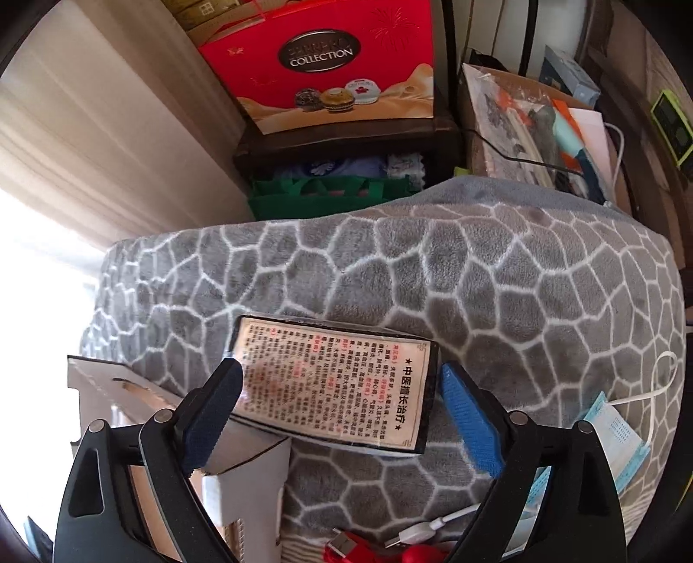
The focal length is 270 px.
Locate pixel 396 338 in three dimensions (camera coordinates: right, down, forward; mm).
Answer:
(26, 23, 119)

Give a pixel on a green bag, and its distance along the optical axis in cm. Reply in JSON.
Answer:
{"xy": [329, 195], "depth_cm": 46.4}

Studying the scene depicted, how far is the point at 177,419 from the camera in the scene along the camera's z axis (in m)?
0.07

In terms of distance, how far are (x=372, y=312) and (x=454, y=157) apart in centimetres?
42.6

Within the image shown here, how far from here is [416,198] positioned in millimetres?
180

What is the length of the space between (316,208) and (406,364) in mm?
402

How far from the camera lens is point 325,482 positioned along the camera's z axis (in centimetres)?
11.8

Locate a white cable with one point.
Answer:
(433, 524)

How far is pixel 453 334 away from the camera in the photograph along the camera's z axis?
0.12 metres

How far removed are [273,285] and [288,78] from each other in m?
0.37

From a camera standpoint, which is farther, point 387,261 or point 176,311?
point 176,311

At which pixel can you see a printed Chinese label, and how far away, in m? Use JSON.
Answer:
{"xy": [334, 386], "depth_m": 0.114}

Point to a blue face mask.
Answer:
[615,438]

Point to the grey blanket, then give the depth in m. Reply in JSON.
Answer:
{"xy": [477, 282], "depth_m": 0.127}

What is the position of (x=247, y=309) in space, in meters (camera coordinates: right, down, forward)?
(-0.056, 0.013, 0.154)

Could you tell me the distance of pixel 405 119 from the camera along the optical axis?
39.1 centimetres

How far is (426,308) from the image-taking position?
130 millimetres

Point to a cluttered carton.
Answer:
(542,117)

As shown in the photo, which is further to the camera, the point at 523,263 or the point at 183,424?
the point at 523,263

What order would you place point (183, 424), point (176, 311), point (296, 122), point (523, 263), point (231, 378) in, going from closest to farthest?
point (183, 424)
point (231, 378)
point (523, 263)
point (176, 311)
point (296, 122)

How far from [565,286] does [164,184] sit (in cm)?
48.9

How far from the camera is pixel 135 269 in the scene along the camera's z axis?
195 millimetres

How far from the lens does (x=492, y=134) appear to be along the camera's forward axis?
0.983 ft
